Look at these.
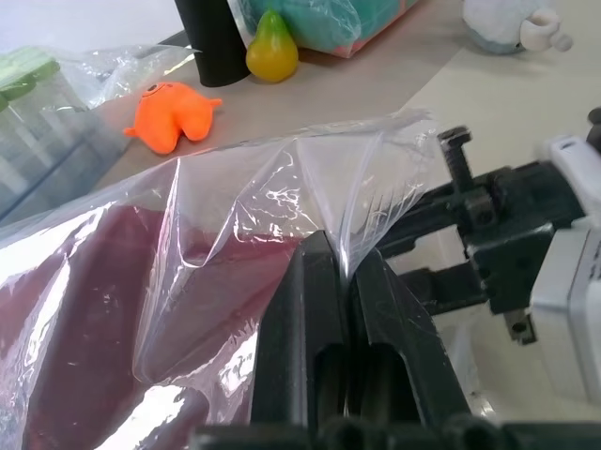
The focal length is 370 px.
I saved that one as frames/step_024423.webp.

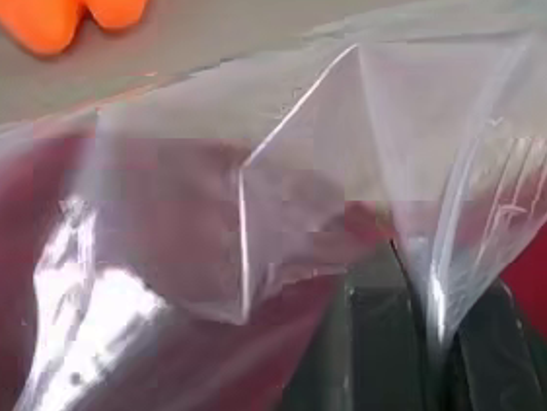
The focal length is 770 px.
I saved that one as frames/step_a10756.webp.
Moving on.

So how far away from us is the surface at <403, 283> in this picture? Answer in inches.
3.1 in

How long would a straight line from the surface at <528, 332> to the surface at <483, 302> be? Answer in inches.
0.2 in

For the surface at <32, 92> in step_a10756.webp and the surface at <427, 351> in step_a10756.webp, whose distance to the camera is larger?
The surface at <32, 92> in step_a10756.webp

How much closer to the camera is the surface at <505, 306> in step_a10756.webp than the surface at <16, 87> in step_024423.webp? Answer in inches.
8.7 in

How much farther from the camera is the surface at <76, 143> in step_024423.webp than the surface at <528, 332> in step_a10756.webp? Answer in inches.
10.6 in

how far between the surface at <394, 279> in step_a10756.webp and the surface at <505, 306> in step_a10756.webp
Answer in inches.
0.5 in

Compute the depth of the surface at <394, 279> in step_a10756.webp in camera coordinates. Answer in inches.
3.1 in

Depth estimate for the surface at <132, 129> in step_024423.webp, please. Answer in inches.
14.8 in

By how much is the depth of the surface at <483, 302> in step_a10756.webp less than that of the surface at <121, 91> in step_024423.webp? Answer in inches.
11.8 in

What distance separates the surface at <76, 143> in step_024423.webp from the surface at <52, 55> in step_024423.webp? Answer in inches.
3.2 in

